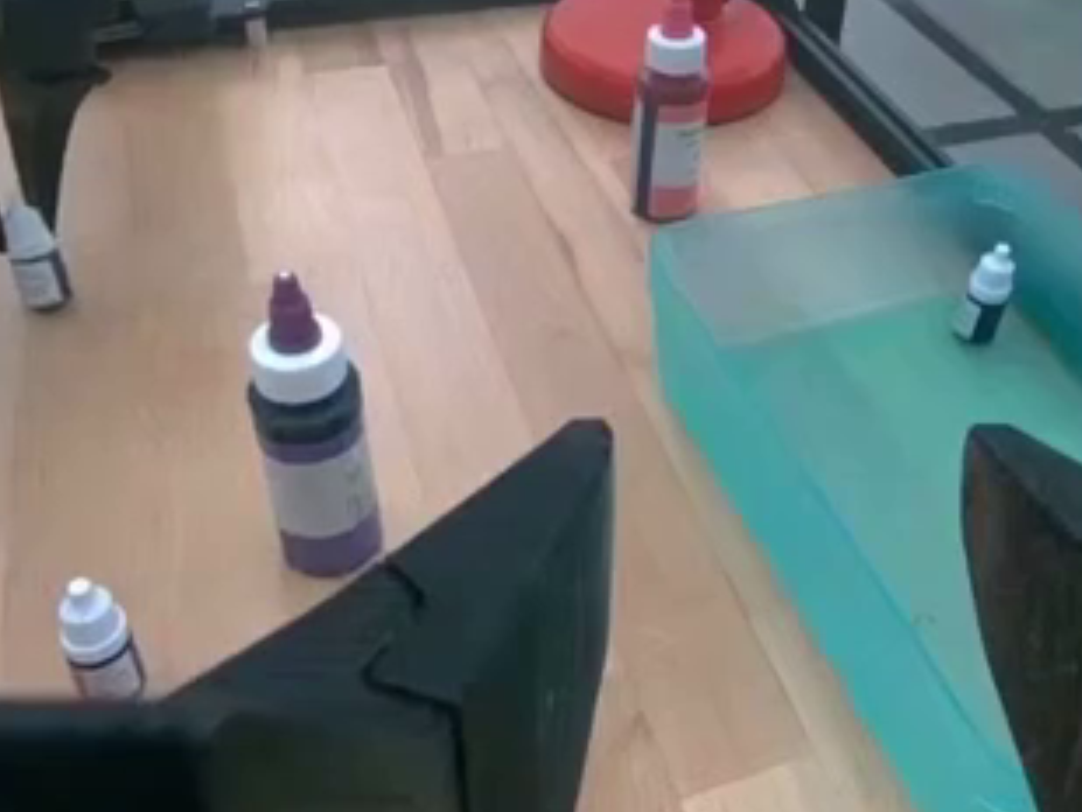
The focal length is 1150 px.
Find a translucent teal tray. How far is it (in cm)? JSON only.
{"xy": [831, 393], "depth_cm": 48.5}
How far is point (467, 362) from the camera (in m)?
0.485
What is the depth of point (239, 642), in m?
0.372
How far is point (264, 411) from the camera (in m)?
0.349
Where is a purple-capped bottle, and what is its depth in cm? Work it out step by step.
Location: (309, 421)
Edge pixels: (257, 433), (361, 416)
Size in the image = √((361 - 257)² + (433 - 416)²) = 105 px
Physical size ≈ 3.1 cm
Depth = focal length × physical size / size in the image = 1150 × 3.1 / 105 = 34.0 cm
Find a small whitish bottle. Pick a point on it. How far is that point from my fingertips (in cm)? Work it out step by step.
Where the fingertips would meet: pixel (791, 496), depth ≈ 10.9 cm
Small whitish bottle: pixel (985, 299), depth ≈ 50.2 cm
Forward = object depth - fingertip depth = 50.2 - 10.9 = 39.3 cm
Right of the fingertips ≈ 12.3 cm
Down from the fingertips ≈ -2.0 cm
Total distance = √(forward² + right² + down²) = √(39.3² + 12.3² + (-2.0)²) = 41.2 cm
